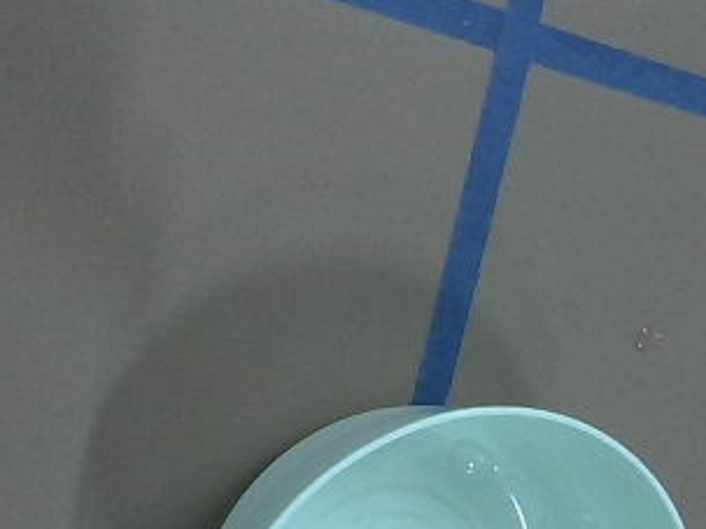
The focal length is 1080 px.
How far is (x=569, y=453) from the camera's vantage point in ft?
0.794

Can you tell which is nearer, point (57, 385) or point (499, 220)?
point (57, 385)

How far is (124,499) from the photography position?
0.793ft

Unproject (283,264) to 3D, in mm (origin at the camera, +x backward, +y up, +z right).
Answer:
(-249, 0, -16)

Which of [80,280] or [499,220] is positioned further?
[499,220]

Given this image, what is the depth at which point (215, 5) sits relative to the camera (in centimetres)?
23.6

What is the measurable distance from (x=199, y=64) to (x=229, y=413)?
80 millimetres

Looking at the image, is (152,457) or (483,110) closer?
(152,457)

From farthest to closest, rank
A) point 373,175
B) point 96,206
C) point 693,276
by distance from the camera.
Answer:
1. point 693,276
2. point 373,175
3. point 96,206

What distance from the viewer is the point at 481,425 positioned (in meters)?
0.238

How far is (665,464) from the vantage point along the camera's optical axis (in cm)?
29.7

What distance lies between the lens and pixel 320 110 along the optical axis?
0.248m

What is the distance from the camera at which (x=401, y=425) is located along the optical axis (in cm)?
21.5

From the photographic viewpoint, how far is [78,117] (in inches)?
8.99

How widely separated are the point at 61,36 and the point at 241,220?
2.19 inches

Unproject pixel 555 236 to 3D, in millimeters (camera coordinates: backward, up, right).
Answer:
(-275, 7, 51)

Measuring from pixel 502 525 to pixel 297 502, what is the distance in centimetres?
8.4

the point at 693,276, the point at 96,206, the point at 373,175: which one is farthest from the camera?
the point at 693,276

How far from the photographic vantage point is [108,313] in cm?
23.6

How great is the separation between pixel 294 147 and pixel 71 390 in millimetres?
74

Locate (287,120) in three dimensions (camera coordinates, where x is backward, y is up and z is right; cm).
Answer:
(-24.5, 3.3, -1.5)

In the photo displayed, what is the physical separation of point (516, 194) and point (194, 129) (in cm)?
8.3
